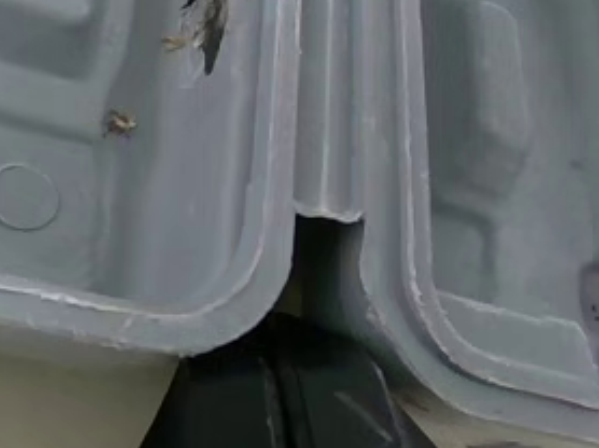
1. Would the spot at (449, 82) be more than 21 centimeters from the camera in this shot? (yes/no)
no
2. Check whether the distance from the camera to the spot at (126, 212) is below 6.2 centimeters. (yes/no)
no
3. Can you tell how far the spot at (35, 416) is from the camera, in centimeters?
8.7
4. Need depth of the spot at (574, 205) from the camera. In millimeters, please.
140
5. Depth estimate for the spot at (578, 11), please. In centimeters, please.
15.8
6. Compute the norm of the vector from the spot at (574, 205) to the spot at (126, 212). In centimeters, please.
7.5
